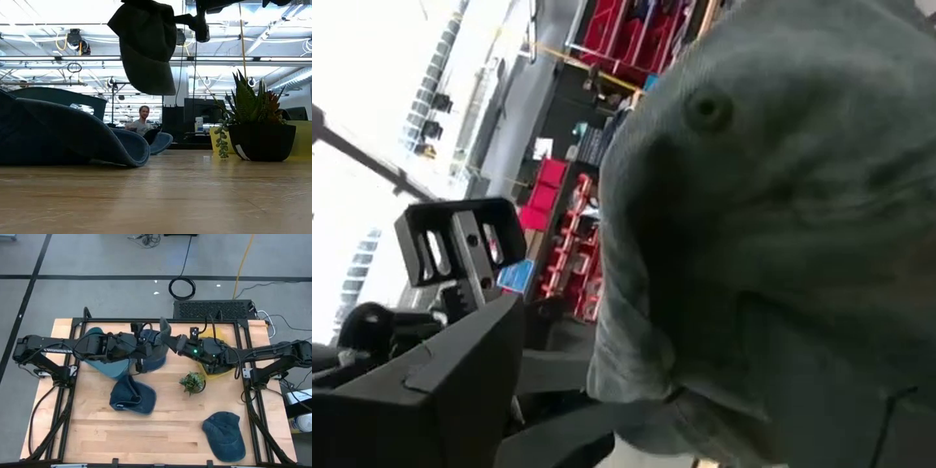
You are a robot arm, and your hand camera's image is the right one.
**Question:** Would you say the hat near (807, 222) is less than 1 inch from the gripper's fingertips? Reply YES or NO.
**Answer:** NO

